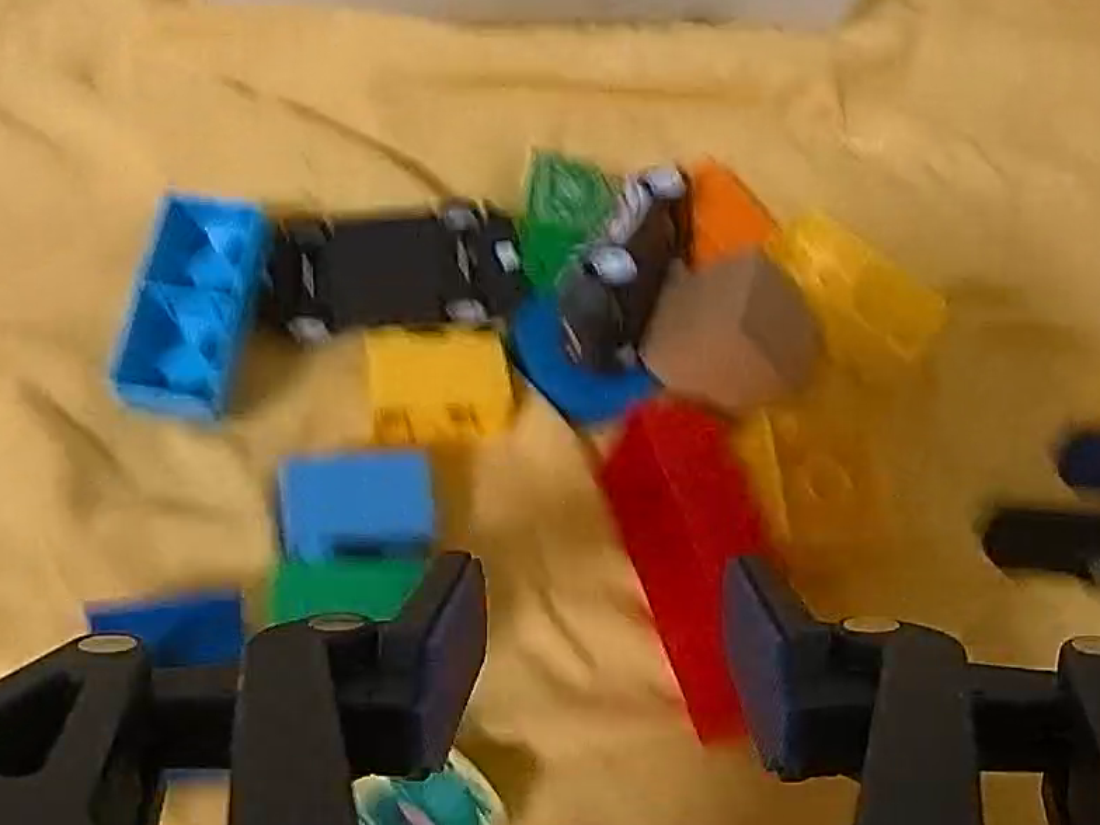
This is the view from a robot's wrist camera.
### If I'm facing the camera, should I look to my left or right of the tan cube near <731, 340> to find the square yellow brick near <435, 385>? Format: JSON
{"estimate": "right"}

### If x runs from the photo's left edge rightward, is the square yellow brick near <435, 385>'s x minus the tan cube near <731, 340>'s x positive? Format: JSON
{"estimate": "no"}

